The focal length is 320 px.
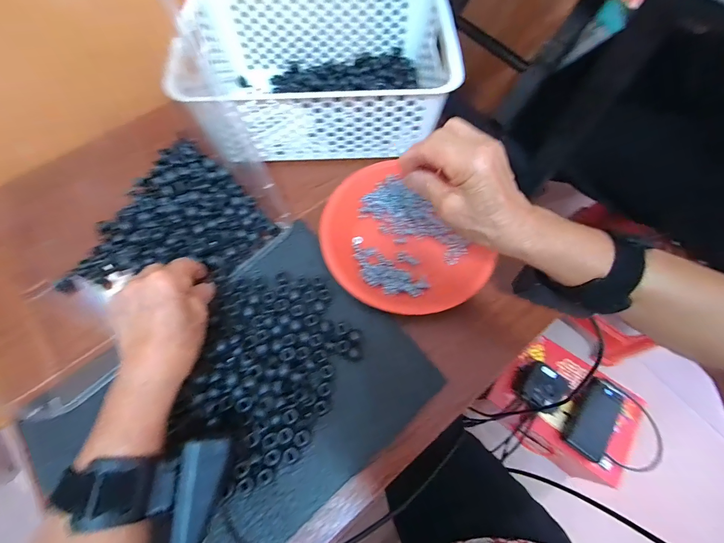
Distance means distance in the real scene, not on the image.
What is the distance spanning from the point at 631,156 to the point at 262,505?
71.2 cm

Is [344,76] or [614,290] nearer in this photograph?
[614,290]

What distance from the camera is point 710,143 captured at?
0.452 m

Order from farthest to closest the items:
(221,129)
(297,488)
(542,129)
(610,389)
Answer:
1. (610,389)
2. (542,129)
3. (221,129)
4. (297,488)

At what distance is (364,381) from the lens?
0.333 meters

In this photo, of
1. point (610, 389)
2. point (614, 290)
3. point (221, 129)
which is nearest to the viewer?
point (614, 290)

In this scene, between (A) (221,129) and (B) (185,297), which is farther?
(A) (221,129)

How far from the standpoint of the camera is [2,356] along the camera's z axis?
0.370 meters

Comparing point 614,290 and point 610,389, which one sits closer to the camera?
point 614,290

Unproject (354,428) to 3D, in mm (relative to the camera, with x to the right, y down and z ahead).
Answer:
(-7, 154, 317)

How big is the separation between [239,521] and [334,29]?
0.585 metres

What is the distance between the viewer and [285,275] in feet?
1.184

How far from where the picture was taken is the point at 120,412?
221mm

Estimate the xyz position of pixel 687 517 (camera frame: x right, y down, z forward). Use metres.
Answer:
(0.587, 0.442, 0.584)

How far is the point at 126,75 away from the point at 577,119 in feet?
2.529

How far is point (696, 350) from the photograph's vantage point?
23.5cm

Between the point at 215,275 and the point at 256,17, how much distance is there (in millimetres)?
359

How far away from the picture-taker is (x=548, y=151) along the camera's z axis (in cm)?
45.0

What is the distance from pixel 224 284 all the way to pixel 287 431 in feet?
0.537

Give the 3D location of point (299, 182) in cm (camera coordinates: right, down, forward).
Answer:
(-8.4, -11.9, 43.3)

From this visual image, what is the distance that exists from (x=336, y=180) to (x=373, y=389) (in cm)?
26.6

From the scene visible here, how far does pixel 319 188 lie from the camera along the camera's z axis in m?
0.430

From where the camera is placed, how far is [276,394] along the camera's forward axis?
0.968 ft
